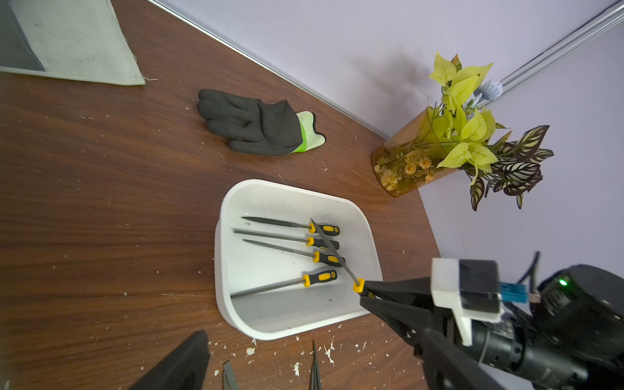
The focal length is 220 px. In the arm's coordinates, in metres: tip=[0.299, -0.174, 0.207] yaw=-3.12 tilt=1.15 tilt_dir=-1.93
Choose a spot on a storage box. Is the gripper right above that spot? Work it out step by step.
Storage box: at (221, 263)
Where the gripper would land: (194, 345)
Gap right in the picture ≈ -0.009 m (measured parallel to the ground, though from here the point appears right of the landing spot)
Gap up in the picture ≈ 0.061 m
Picture right, in the arm's axes = (cos(yaw), sin(yaw)) = (cos(-3.12), sin(-3.12)) = (-1.000, -0.022)
Picture up, in the arm's axes = (-sin(yaw), cos(yaw)) = (0.022, -1.000)
Move = gap right × picture right + gap up × picture up = -0.009 × (-1.000, -0.022) + 0.061 × (0.022, -1.000) = (0.010, -0.061) m
New position = tip + move = (0.299, -0.174) + (0.010, -0.061) = (0.309, -0.235) m
Length of the move = √(0.010² + (-0.061)²) = 0.062 m
Lined up (within 0.02 m)? 0.062 ≥ 0.02, so no
